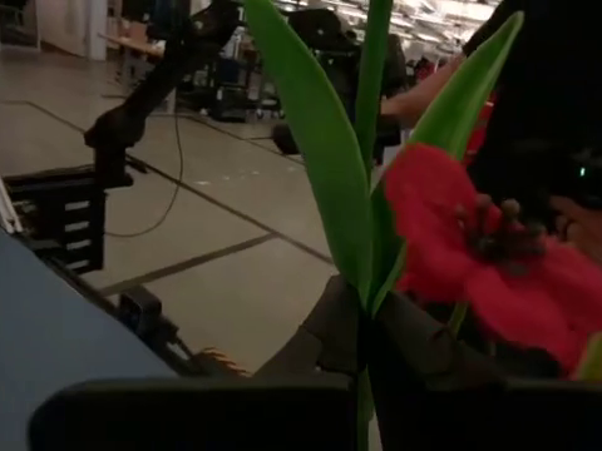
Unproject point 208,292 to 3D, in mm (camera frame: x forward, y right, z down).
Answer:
(2099, -464, 341)

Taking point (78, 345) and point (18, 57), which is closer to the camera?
point (78, 345)

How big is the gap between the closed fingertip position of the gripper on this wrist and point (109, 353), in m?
0.442

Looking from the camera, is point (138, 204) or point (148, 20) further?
point (148, 20)

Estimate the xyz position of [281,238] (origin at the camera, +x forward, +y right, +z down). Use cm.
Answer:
(284.4, -12.9, 9.1)

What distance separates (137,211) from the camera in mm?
2795

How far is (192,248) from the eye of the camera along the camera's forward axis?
2474 millimetres

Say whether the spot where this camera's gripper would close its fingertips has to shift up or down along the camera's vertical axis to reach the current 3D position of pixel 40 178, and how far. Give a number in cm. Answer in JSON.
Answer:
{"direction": "up", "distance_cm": 11.1}

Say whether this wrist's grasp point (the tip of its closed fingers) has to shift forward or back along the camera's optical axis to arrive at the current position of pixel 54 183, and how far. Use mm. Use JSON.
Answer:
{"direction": "forward", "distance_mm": 704}

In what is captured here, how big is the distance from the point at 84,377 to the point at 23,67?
261.77 inches

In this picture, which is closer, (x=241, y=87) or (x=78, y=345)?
(x=78, y=345)

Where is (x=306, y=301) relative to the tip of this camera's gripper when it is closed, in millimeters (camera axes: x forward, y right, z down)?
(2082, 17, 388)

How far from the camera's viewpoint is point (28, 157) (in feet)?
10.045

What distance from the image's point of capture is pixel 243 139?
5.183 m

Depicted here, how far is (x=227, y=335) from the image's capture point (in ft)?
6.011

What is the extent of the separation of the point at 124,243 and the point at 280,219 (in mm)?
1146

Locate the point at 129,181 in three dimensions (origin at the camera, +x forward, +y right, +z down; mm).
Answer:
(927, -377, -99)

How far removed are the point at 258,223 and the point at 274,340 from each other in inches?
50.15

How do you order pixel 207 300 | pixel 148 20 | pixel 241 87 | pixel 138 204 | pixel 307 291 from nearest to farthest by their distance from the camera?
pixel 207 300 → pixel 307 291 → pixel 138 204 → pixel 148 20 → pixel 241 87

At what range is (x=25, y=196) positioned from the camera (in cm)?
76.3

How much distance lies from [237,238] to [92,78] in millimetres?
4208

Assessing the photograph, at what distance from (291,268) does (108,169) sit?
65.76 inches

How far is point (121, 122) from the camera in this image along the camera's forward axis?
2.844ft

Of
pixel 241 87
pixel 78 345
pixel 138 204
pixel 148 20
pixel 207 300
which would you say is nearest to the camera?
pixel 78 345

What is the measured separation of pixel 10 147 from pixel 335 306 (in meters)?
3.821

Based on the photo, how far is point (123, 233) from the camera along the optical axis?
2476 mm

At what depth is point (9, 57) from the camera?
5.638 metres
